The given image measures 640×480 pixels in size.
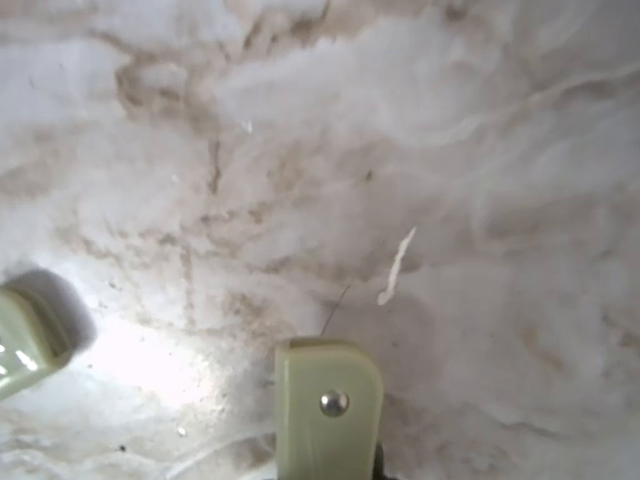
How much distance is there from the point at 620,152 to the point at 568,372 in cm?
4.9

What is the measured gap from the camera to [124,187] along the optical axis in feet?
0.308

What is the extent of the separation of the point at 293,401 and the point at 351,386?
1.1 centimetres

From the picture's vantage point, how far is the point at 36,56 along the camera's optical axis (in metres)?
0.090

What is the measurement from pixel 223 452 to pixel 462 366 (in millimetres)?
62

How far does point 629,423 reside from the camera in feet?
0.332

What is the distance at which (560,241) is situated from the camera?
9.4 centimetres

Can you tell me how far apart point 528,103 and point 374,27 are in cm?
3.6

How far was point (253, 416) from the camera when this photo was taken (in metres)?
0.102

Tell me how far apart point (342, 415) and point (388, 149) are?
0.052m

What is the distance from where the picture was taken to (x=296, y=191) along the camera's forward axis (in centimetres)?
9.3

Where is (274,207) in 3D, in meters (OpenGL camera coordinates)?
(-0.010, 0.006, -0.094)

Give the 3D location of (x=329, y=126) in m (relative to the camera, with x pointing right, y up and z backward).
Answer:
(0.002, 0.022, -0.091)

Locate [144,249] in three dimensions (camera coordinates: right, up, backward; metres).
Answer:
(-0.039, -0.002, -0.096)

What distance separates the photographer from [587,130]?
3.57 inches

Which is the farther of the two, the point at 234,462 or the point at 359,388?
the point at 234,462

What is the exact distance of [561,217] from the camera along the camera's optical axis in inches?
3.69

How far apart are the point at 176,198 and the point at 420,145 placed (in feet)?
0.178

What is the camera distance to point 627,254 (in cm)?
9.5
